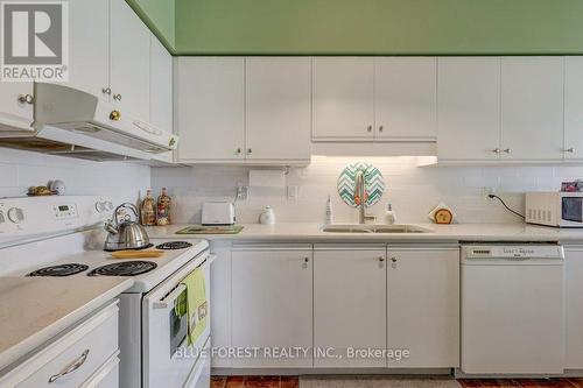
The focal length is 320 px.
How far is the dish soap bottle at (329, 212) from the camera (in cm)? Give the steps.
Edge pixels: (329, 195), (329, 224)
Physical size ≈ 22.8 cm
Apparent size = 224 - 195 = 29 px
Distance from the camera = focal length * physical size / apparent size = 320 * 22.8 / 29 = 251.6 cm
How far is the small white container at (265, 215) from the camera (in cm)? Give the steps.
Edge pixels: (267, 206), (267, 225)
Physical size ≈ 14.7 cm
Apparent size = 225 - 206 = 19 px
Distance from the camera = focal length * physical size / apparent size = 320 * 14.7 / 19 = 247.6 cm
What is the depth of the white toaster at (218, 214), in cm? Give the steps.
Edge pixels: (200, 213), (235, 213)
Physical size ≈ 25.6 cm
Apparent size = 235 - 200 = 35 px
Distance from the camera = focal length * physical size / apparent size = 320 * 25.6 / 35 = 234.1 cm
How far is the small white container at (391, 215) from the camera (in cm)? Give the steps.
Edge pixels: (390, 203), (390, 224)
Physical size ≈ 16.7 cm
Apparent size = 224 - 203 = 21 px
Distance from the camera = focal length * physical size / apparent size = 320 * 16.7 / 21 = 254.5 cm
